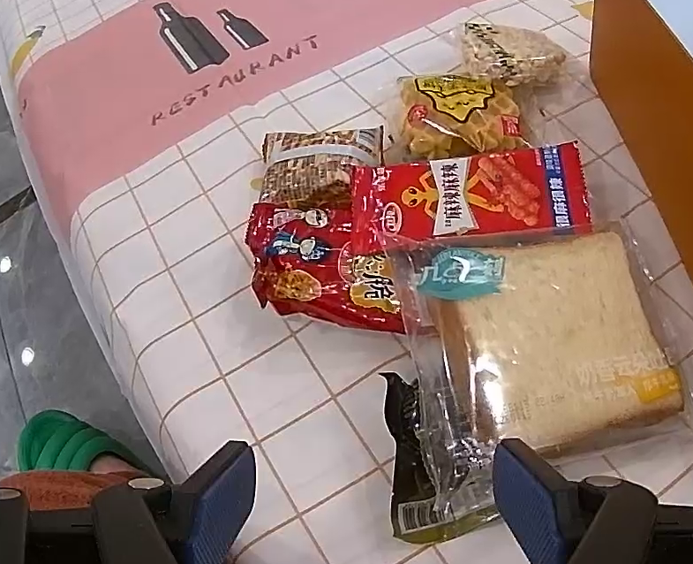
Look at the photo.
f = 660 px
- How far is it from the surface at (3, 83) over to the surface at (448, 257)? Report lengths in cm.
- ~67.5 centimetres
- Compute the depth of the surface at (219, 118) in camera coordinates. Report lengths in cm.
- ~51.7 centimetres
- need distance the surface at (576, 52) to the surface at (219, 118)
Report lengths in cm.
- ~29.7 centimetres
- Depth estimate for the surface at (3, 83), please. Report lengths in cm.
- ~72.0 centimetres
